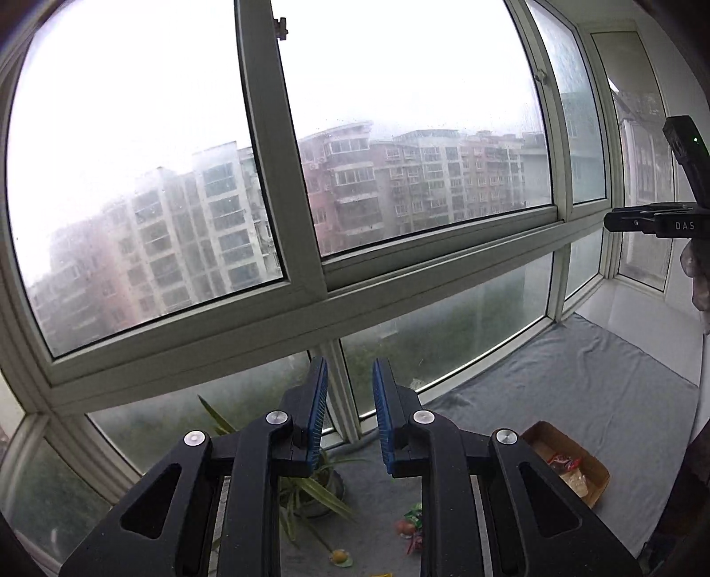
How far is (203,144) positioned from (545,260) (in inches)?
41.17

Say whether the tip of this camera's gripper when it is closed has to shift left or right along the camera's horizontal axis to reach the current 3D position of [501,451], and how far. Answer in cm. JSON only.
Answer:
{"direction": "right", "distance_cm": 4.3}

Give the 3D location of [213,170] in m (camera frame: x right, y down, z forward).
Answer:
(-0.221, -0.203, 0.370)

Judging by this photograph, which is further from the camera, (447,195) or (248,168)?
(447,195)

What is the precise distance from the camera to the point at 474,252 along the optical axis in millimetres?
549

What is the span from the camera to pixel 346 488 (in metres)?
0.51

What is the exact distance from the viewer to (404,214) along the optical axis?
1.790 ft

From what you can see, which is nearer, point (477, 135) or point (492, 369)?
point (477, 135)

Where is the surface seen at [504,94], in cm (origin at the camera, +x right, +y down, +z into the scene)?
(44.0, -57.1, 52.4)

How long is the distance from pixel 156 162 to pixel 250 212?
0.640 feet

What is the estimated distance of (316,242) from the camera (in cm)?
42.7

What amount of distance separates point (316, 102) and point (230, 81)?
6.35 inches

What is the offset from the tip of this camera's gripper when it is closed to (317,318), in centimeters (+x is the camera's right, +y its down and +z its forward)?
(-5.5, 0.5, 33.7)

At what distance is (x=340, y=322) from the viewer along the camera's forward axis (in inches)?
19.20

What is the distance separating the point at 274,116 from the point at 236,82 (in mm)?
119

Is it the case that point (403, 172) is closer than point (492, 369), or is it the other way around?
point (403, 172)

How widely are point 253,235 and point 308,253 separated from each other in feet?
0.33

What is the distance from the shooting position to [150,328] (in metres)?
0.38

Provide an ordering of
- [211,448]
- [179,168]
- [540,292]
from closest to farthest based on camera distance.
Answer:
[211,448]
[179,168]
[540,292]

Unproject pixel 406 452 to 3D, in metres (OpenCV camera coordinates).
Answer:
(0.017, 0.045, 0.069)

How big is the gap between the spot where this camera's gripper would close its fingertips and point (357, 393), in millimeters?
568

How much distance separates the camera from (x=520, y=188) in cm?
64.7

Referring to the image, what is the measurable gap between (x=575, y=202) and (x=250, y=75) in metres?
1.09

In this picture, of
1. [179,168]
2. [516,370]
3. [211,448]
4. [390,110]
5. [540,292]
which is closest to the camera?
[211,448]

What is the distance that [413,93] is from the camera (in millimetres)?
453

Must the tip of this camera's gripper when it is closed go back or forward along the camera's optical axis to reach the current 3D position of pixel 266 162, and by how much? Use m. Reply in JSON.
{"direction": "forward", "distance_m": 0.226}

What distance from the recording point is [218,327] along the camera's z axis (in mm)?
418
